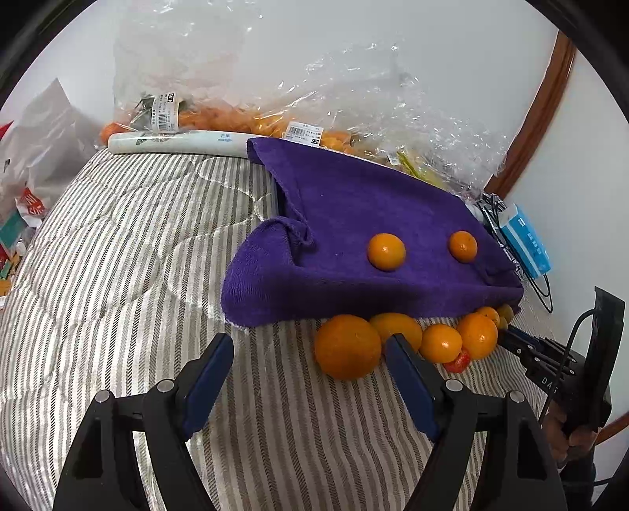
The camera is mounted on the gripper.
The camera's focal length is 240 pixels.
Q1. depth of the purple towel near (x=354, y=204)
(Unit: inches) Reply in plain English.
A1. The purple towel near (x=354, y=204) lies at roughly 10.8 in from the camera.

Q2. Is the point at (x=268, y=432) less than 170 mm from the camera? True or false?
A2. True.

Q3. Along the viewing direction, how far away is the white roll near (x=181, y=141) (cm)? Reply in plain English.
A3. The white roll near (x=181, y=141) lies at roughly 23.9 cm from the camera.

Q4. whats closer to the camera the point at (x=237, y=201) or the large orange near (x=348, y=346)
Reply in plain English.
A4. Looking at the point at (x=237, y=201) and the large orange near (x=348, y=346), the camera sits closer to the large orange near (x=348, y=346).

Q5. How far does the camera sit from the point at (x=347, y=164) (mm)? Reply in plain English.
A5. The estimated depth of the point at (x=347, y=164) from the camera is 293 mm.

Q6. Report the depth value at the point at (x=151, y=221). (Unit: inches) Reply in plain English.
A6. Seen from the camera, the point at (x=151, y=221) lies at a depth of 7.0 in.

